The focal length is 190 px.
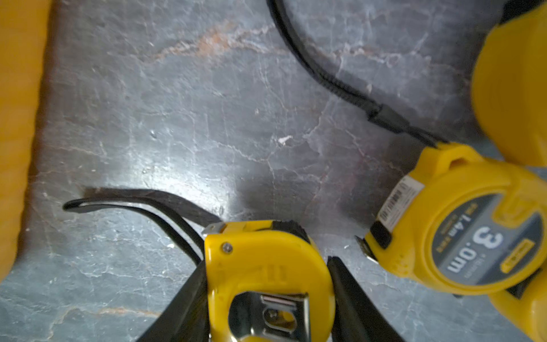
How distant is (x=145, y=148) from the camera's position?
0.105m

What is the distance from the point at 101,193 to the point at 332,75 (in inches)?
5.65

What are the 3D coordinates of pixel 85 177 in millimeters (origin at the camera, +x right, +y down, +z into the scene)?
(-107, 7, 111)

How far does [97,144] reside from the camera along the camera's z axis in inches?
4.16

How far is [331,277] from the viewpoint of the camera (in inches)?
2.97

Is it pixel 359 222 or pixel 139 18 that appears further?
pixel 359 222

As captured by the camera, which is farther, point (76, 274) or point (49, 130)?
point (76, 274)

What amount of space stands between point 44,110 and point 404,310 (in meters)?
0.245

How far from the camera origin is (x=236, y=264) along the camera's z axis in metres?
0.074

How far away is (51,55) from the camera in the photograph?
0.310 ft

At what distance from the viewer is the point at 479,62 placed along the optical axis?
0.078m

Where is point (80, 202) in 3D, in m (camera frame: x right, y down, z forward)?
(-0.114, 0.021, 0.115)

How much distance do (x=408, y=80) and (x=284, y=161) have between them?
71 millimetres

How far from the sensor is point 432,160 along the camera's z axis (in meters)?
0.082

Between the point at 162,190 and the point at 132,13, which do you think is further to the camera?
the point at 162,190

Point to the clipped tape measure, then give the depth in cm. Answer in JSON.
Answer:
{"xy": [266, 260], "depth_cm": 7.3}

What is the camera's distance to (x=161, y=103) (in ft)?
0.325

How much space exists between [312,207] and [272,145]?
0.041 m
